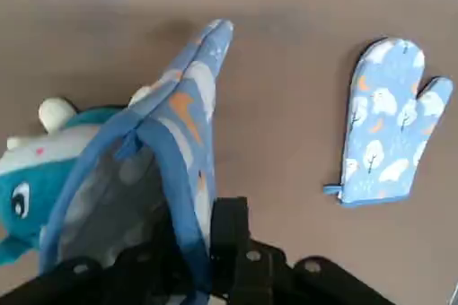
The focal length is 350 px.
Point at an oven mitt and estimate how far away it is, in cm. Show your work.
Location: (392, 121)
Opposite edges: (350, 206), (417, 48)
Span in the image = √((417 − 350)² + (206 − 48)²) = 172 px
True span ≈ 25.6 cm
Depth = focal length × true span / span in the image = 350 × 25.6 / 172 = 52.1 cm
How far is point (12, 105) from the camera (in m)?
0.39
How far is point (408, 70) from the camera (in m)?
0.48
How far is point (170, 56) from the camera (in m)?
0.41
